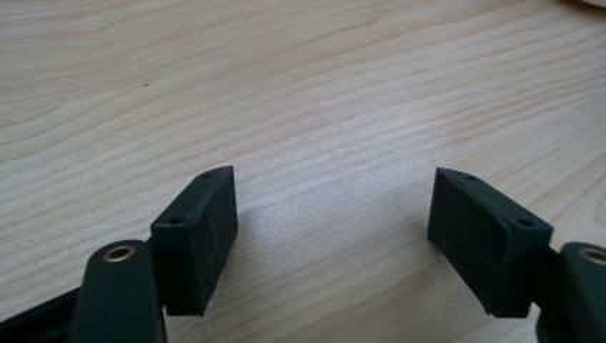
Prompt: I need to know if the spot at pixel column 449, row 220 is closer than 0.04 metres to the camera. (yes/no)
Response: no

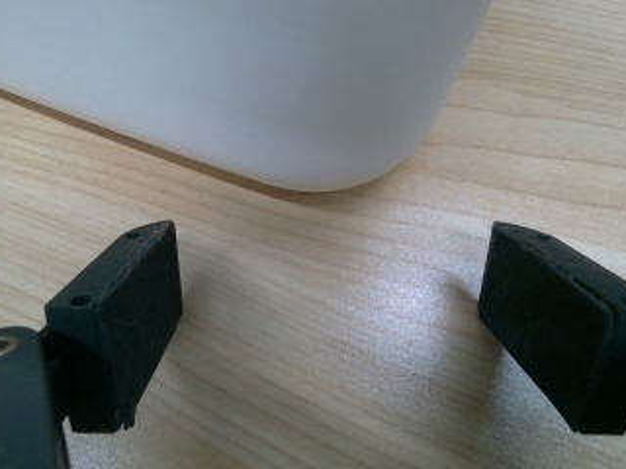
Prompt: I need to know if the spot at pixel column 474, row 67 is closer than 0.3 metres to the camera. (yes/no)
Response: yes

